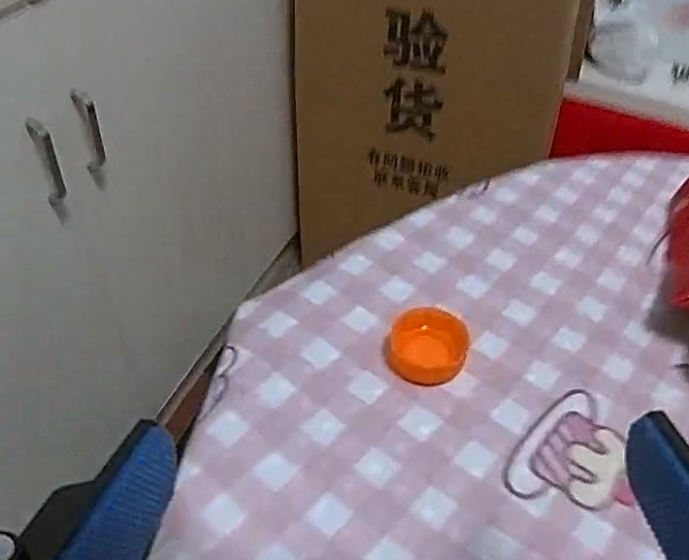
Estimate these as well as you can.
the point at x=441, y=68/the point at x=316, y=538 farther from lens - The point at x=441, y=68
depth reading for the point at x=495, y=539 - 17 centimetres
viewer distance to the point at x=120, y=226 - 74 centimetres
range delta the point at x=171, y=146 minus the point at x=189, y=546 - 61 centimetres
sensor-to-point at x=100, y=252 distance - 71 centimetres
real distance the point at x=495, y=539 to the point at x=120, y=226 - 67 centimetres
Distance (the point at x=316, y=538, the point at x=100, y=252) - 62 centimetres
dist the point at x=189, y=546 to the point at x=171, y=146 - 69 centimetres
